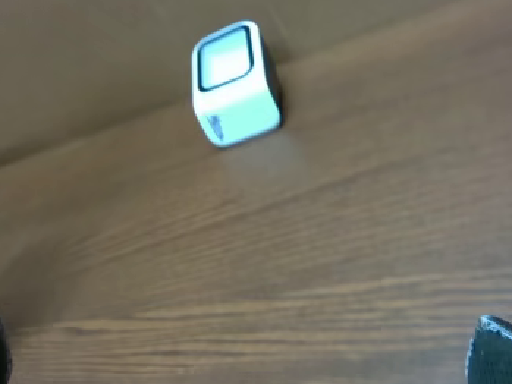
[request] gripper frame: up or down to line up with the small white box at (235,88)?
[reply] down
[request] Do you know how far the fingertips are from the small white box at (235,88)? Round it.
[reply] 43 cm
